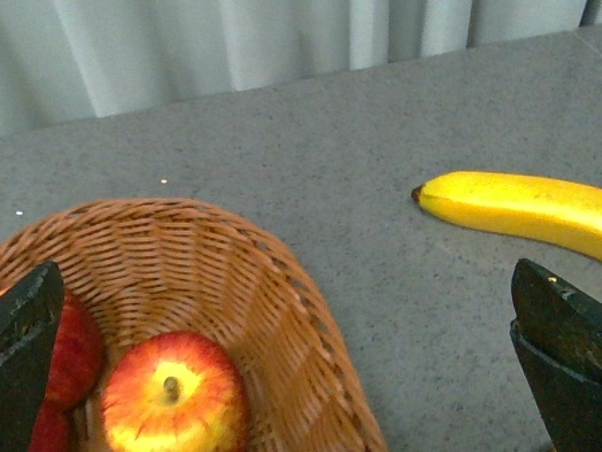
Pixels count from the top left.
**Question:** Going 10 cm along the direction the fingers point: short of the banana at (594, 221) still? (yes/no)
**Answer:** Yes

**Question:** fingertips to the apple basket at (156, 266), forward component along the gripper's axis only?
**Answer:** Roughly 188 mm.

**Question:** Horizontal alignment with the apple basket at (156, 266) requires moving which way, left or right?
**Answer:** Left, as far as I can tell.

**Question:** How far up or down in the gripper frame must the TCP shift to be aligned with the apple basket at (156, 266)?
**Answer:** Move 166 mm down.

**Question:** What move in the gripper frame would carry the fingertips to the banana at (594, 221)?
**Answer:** Move the gripper 216 mm right, 128 mm down and 184 mm forward.

